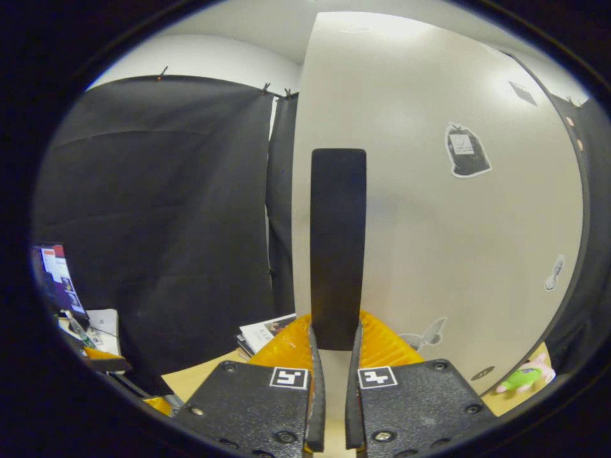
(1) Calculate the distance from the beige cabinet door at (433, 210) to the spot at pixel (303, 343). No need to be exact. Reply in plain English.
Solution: The distance is about 5 inches.
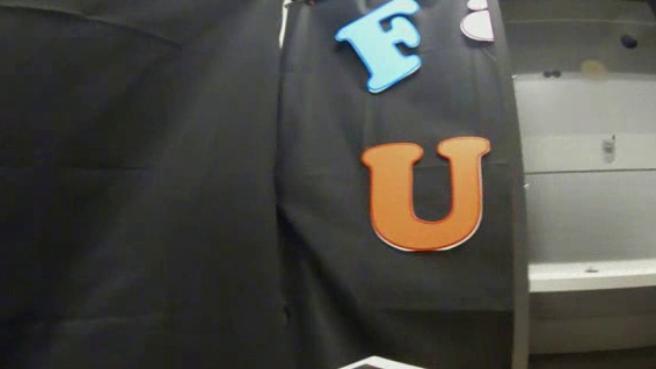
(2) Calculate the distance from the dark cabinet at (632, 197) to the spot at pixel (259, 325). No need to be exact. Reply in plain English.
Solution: The distance is about 35 inches.
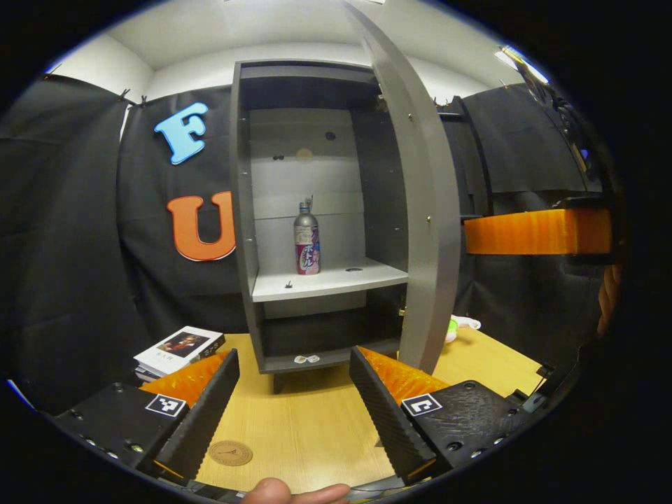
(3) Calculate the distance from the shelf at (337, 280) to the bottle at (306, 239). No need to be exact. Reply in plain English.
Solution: The distance is about 5 inches.
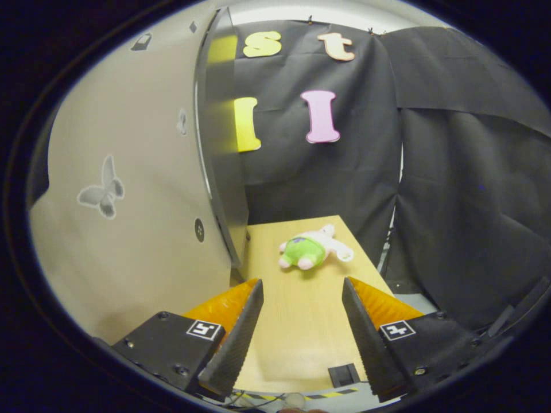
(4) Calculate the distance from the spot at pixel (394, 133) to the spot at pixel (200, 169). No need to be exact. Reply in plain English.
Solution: The distance is about 43 inches.
